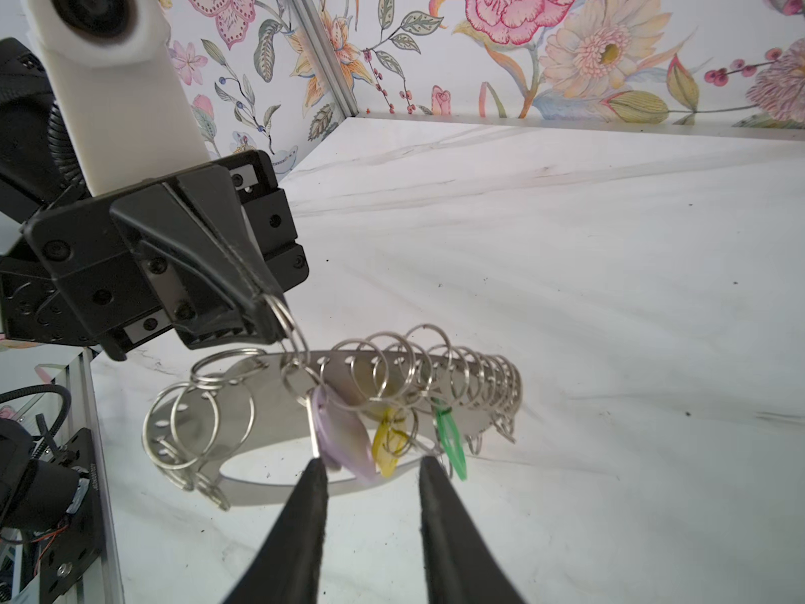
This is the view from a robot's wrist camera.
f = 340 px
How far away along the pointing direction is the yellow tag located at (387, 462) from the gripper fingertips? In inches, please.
~0.7 inches
